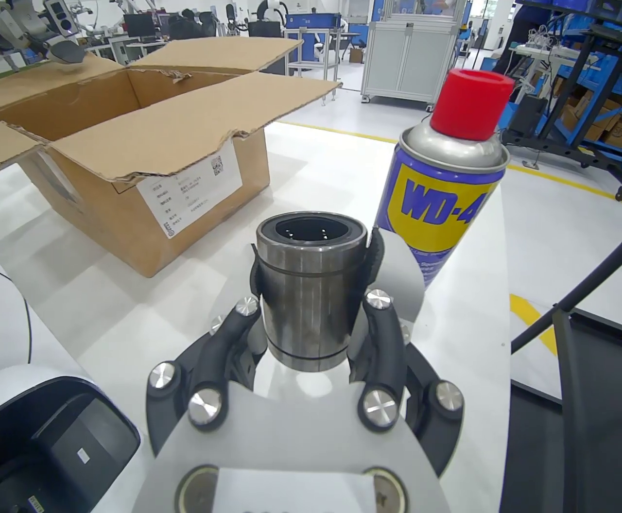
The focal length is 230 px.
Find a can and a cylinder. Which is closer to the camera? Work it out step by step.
Can: pixel (441, 179), depth ≈ 12.4 cm
Cylinder: pixel (312, 255), depth ≈ 8.7 cm
Compare the depths: 8.7 < 12.4
Closer: cylinder
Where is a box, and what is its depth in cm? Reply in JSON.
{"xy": [146, 154], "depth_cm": 13.8}
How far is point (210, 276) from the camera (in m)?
0.27
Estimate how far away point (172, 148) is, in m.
0.14
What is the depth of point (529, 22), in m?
1.90
